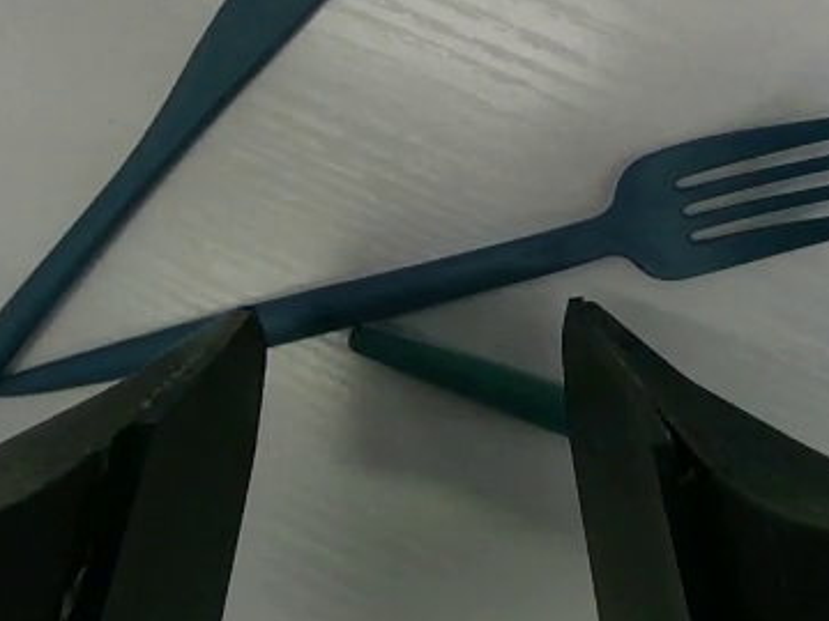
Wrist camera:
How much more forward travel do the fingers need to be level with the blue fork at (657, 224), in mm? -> 17 mm
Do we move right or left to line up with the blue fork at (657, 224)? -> right
